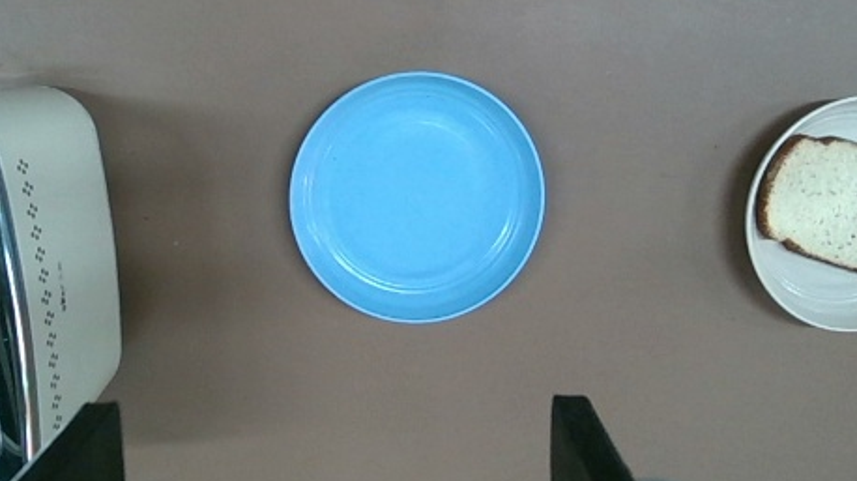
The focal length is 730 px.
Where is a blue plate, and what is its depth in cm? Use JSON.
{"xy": [416, 180], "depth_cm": 57.9}
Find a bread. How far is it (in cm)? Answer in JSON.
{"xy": [841, 203], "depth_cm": 59.0}
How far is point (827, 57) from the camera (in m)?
0.596
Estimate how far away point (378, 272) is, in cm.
58.4
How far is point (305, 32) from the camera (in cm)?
56.6
